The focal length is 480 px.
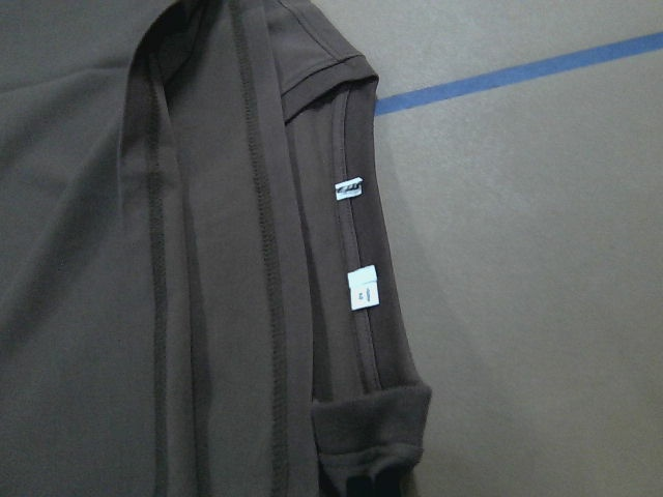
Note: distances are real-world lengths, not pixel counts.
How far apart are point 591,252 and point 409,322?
0.279ft

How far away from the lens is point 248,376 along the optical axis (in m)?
0.21

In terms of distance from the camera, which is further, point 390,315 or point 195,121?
point 195,121

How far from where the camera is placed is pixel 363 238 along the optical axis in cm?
21.7

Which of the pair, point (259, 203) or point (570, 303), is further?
point (259, 203)

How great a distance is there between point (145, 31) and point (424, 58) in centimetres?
15.7

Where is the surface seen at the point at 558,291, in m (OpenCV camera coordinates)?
(0.097, 0.019, 0.206)

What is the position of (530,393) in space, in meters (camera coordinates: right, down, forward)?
(0.080, 0.059, 0.193)

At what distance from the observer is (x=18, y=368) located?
23.3 cm

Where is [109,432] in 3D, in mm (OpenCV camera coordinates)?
(-100, 83, 214)

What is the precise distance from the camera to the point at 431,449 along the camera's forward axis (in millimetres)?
191

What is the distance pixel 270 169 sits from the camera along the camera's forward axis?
9.32 inches

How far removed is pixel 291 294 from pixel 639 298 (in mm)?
147

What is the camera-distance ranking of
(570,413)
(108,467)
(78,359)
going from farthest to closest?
(78,359) → (108,467) → (570,413)

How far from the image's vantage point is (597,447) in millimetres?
182

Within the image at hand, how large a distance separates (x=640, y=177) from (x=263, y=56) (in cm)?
19.6

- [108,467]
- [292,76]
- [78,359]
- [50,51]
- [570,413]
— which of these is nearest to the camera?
[570,413]

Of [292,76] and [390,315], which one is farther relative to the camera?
[292,76]

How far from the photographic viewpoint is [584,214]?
21.6 cm

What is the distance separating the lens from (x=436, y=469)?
0.618 ft

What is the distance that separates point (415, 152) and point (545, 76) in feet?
0.26

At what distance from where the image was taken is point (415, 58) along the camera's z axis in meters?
0.26

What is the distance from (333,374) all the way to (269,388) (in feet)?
0.09
